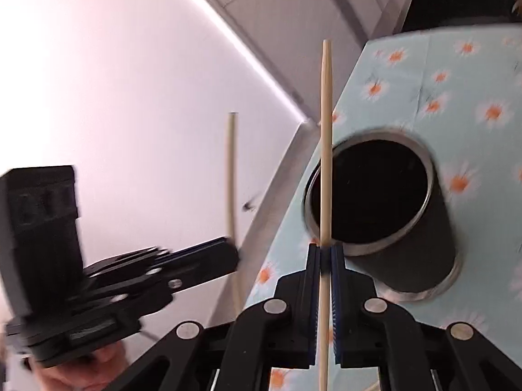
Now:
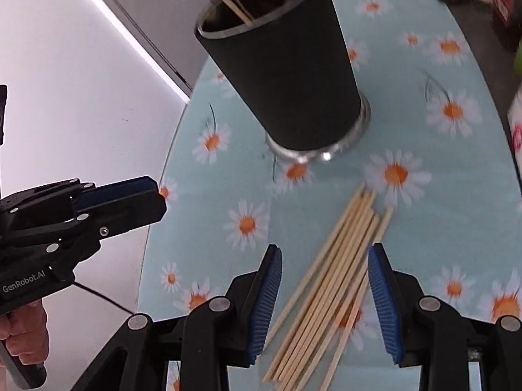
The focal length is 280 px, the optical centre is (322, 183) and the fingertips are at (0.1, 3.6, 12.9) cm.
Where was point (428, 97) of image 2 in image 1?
[520, 257]
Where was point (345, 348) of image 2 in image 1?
out of view
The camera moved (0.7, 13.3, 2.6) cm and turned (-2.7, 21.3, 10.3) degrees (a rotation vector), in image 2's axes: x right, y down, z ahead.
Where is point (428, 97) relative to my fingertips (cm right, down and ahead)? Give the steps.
Same point in image 1: (520, 257)
Lens distortion: too large to triangulate
Depth ≈ 28.2 cm
Right of the camera ≈ 11.6 cm
Down from the camera ≈ -9.4 cm
Offset = (right, down, depth) − fingertips = (11.6, -9.4, 28.2) − (0.1, 3.6, 12.9) = (11.5, -13.0, 15.3) cm
Between the fingers? no
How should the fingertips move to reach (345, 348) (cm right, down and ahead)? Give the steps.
Same point in image 1: out of view, so can't triangulate
Depth ≈ 20.3 cm
Right of the camera ≈ 1.9 cm
Down from the camera ≈ 13.7 cm
Offset = (right, down, depth) − fingertips = (1.9, 13.7, 20.3) − (0.1, 3.6, 12.9) = (1.8, 10.1, 7.4) cm
Between the fingers? no
